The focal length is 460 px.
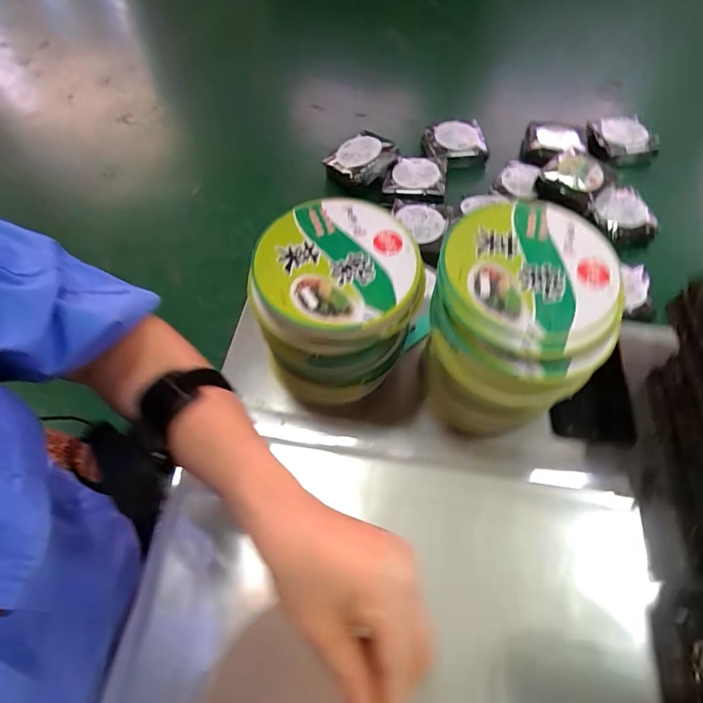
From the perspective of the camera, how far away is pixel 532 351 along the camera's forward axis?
0.34 meters

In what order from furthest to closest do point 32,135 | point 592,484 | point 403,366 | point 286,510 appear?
point 32,135, point 403,366, point 592,484, point 286,510

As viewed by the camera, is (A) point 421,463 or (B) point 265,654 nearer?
(B) point 265,654

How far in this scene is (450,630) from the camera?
0.44m

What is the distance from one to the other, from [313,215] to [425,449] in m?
0.25

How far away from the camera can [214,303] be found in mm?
1317

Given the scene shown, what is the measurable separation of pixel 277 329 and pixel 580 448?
32.1 cm

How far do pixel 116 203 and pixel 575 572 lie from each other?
63.15 inches

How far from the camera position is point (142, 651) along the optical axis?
446mm

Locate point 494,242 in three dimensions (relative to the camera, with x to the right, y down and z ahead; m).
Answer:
(0.116, -0.089, 0.378)

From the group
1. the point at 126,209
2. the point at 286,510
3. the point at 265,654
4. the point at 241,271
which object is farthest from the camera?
the point at 126,209

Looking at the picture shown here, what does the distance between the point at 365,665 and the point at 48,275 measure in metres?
0.28

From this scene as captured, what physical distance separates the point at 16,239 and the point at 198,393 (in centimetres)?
15.2

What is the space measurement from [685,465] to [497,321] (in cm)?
24.5

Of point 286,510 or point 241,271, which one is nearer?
point 286,510

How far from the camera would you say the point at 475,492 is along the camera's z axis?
1.463 feet

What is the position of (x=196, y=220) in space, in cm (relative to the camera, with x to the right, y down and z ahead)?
(-46.7, -39.5, 139.9)

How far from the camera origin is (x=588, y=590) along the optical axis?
1.344ft

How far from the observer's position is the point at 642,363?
1.724 feet

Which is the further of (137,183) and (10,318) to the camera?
(137,183)

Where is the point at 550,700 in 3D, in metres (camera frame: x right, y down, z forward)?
(0.172, 0.300, 0.400)

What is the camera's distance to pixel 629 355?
527 millimetres

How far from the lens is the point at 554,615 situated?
414mm
